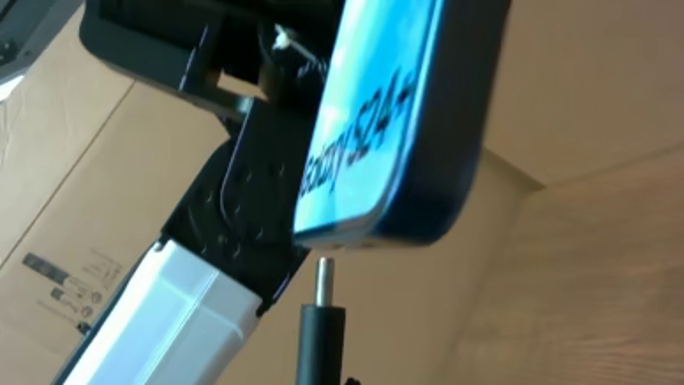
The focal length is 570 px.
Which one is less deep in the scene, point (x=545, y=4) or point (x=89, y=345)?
Point (x=89, y=345).
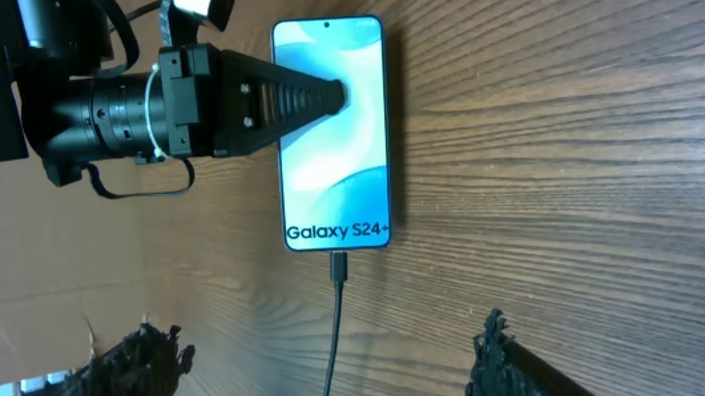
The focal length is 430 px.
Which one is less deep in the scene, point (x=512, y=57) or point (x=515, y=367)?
Point (x=515, y=367).
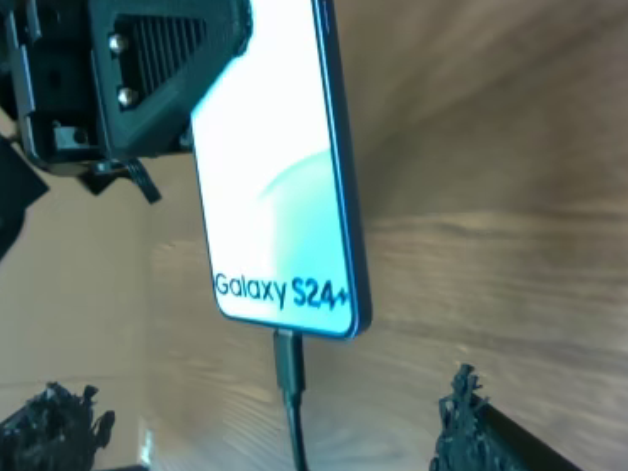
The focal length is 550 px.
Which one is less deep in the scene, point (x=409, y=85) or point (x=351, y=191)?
Point (x=351, y=191).
